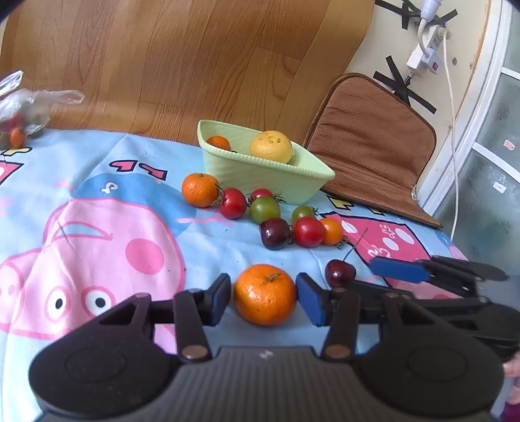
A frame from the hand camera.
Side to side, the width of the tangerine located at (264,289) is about 3.8 centimeters.
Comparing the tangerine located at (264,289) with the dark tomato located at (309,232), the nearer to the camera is the tangerine.
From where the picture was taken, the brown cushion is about 49.0 centimeters away.
